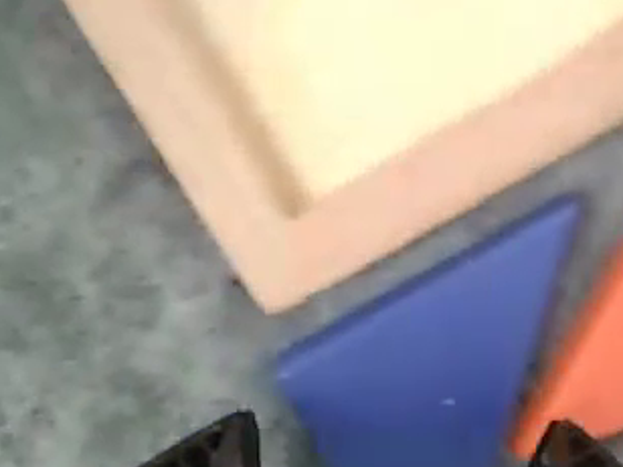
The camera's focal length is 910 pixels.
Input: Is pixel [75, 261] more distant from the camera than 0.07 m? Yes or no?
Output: yes
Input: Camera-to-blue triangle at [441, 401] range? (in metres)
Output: 0.13
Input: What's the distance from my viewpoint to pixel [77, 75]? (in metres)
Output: 0.12
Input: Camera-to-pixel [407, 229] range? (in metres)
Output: 0.12
